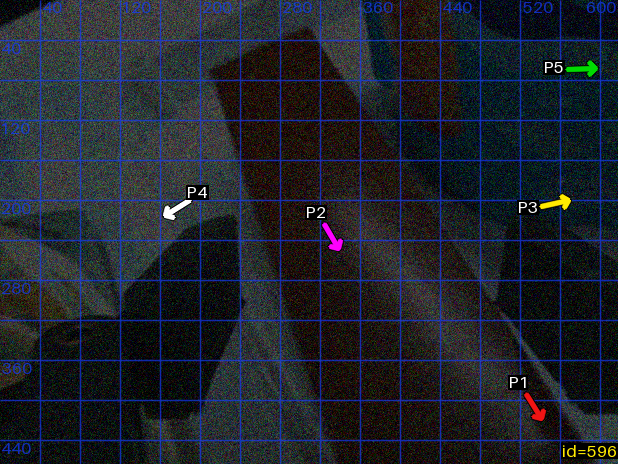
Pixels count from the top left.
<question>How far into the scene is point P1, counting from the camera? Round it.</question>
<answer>It's 8 centimeters away.</answer>
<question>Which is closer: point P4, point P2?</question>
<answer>It's point P2.</answer>
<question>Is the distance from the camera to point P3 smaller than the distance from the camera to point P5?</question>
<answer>no</answer>
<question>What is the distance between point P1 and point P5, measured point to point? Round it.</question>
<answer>Roughly 9 centimeters.</answer>
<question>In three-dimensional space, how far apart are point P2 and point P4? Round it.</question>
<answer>I get 13 centimeters.</answer>
